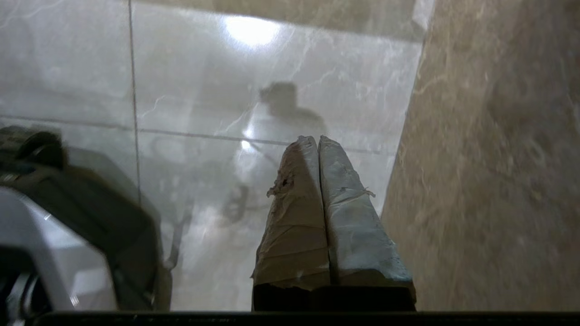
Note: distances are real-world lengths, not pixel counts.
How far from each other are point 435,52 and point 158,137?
0.575 m

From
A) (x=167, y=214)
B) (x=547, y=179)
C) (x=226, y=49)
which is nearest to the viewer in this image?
(x=547, y=179)

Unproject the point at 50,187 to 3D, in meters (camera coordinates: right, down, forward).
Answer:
(-0.343, 0.033, 0.417)

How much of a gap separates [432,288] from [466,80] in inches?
14.01

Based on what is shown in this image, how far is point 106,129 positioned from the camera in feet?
1.941

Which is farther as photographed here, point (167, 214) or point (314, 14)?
point (167, 214)

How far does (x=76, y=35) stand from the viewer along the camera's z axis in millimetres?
527

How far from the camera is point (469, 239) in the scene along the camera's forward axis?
1.408 feet

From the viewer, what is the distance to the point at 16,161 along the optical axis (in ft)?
1.458

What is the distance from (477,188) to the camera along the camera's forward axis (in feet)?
1.378

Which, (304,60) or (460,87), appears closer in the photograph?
(460,87)

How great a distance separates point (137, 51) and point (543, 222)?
0.673 metres

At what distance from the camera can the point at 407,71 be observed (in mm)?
607

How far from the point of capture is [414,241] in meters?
0.573

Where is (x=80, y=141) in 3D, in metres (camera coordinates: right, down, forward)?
(-0.429, -0.047, 0.595)

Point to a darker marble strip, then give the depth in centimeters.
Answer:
(493, 158), 39.4 centimeters

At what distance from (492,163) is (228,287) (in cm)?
66.0

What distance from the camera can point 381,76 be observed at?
606 millimetres
